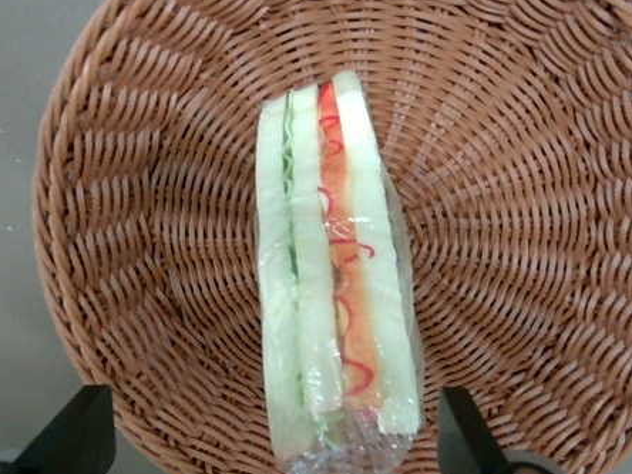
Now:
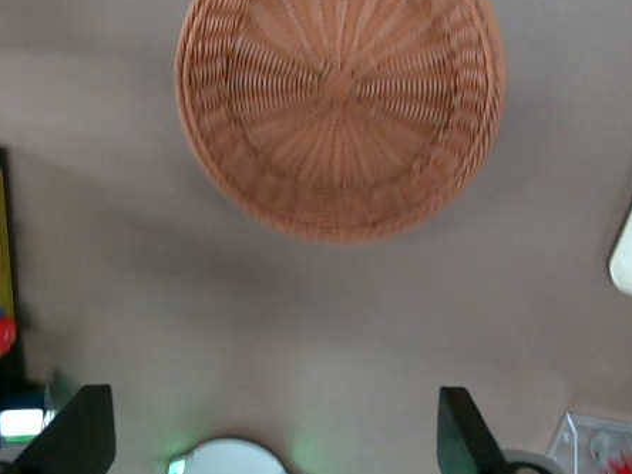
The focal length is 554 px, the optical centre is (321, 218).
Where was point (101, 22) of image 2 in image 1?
out of view
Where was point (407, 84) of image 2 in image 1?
[496, 254]
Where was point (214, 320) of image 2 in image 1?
out of view
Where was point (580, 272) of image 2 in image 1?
out of view
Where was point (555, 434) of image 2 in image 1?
out of view
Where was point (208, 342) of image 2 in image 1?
out of view
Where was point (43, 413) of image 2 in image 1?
out of view
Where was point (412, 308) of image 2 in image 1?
out of view
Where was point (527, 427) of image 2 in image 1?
out of view
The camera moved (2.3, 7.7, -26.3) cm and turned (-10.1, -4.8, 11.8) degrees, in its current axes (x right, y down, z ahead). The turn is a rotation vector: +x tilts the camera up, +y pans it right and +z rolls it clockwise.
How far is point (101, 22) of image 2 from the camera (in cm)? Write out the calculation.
Same point in image 1: out of view, so can't triangulate
Estimated depth ≈ 54.1 cm
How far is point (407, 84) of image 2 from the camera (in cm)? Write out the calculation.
Same point in image 1: (496, 254)
Lens distortion: small
With the camera's turn undone = (496, 254) rotated by (10.1, 4.8, -11.8) degrees = (544, 113)
Shift in x = 544 − 407 = 137 px
Pixels from centre = 544 − 321 = 223 px
Depth = (focal length × move right − pixels from centre × move ahead) ÷ shift = (554 × 2.3 − 223 × (-26.3)) ÷ 137 = (1274.2 − (-5864.9)) ÷ 137 = 7139.1 ÷ 137 = 52.1 cm
